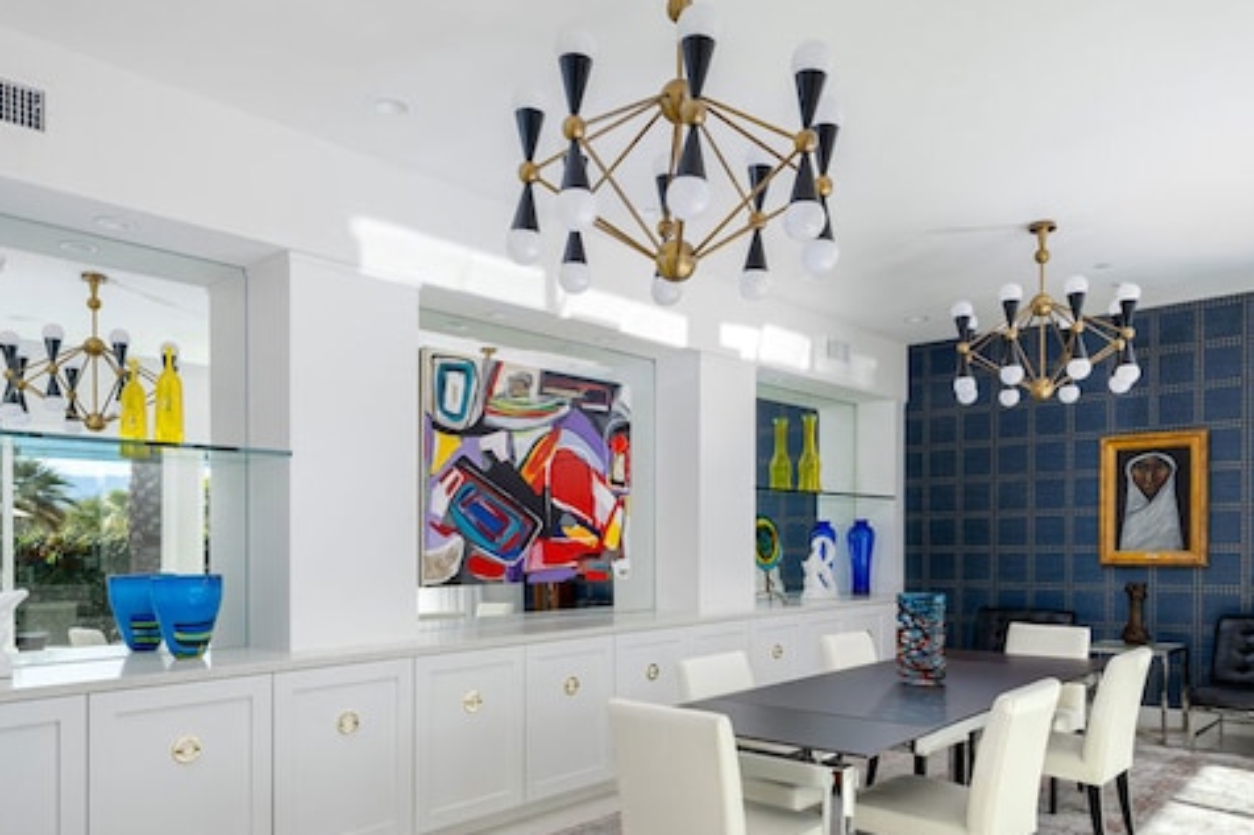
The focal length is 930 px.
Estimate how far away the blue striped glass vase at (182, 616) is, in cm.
350.0
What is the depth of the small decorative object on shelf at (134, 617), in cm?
356.2
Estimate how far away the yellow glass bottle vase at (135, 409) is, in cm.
360.0
